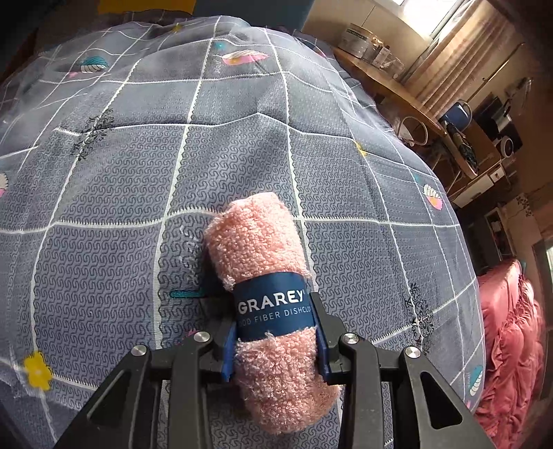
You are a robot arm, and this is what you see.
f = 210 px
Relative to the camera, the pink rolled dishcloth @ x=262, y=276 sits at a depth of 9.3 cm.
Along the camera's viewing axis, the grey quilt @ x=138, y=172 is 13.1 cm out.
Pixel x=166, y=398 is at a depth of 8.0 cm.
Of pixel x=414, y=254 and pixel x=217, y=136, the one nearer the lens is pixel x=217, y=136.
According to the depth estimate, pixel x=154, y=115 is 15.4 cm from the camera.
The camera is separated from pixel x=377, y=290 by 15.7 cm.
